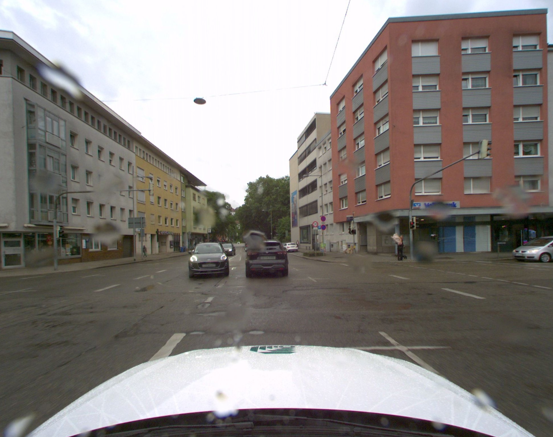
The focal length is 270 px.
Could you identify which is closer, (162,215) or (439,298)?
(439,298)

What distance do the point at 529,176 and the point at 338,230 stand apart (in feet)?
56.6

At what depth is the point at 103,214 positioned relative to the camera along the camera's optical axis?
1118 inches

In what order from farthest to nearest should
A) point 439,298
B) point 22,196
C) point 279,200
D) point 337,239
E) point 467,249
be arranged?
point 279,200 > point 337,239 > point 467,249 > point 22,196 > point 439,298

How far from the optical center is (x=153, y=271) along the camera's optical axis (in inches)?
570

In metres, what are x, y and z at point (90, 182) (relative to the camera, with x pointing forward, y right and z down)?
(26.80, -18.29, -3.39)

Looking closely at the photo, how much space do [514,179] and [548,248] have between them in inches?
337

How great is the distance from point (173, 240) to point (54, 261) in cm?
2493

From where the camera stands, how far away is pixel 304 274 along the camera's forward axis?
11.6m

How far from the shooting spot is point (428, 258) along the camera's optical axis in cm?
1993

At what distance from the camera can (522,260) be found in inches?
657

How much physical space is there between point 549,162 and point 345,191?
16.2 meters

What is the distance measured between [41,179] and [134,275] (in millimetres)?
13821

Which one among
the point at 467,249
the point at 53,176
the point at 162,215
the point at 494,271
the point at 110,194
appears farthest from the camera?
the point at 162,215

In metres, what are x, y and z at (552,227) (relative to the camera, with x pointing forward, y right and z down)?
(24.72, 24.00, 0.89)

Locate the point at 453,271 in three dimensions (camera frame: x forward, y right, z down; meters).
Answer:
(12.22, 7.80, 2.34)

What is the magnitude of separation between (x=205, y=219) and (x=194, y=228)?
9.71m

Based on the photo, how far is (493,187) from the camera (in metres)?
22.6

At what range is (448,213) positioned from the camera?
21.3 meters

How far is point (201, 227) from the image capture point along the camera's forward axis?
2432 inches

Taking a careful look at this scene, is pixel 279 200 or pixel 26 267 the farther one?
pixel 279 200

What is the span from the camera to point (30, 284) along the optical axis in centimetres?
1078

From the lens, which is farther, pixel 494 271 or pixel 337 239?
pixel 337 239
